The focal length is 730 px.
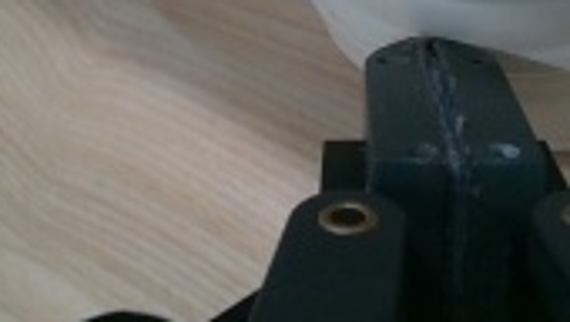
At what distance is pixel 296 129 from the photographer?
0.535 feet

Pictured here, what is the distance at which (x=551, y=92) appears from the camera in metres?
0.089

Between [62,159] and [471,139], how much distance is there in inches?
5.01

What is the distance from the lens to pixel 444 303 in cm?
8.5

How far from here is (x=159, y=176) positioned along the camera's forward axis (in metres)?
0.172

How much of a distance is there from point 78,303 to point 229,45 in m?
0.067

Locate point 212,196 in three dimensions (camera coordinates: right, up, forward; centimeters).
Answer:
(-1.5, -0.7, 16.6)

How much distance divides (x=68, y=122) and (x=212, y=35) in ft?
0.137

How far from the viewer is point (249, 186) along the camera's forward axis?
163 millimetres

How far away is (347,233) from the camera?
0.239 ft

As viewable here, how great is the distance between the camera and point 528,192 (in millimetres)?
78

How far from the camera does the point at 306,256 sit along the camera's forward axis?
70 mm

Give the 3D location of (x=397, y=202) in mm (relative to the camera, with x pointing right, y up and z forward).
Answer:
(13, -5, 81)

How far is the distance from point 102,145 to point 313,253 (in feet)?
0.394

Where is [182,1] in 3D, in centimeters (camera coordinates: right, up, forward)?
(-2.6, 4.0, 18.5)

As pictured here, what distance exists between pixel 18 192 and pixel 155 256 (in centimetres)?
4.2

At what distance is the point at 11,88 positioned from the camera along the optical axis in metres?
0.195

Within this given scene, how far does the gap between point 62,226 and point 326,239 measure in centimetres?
11.9
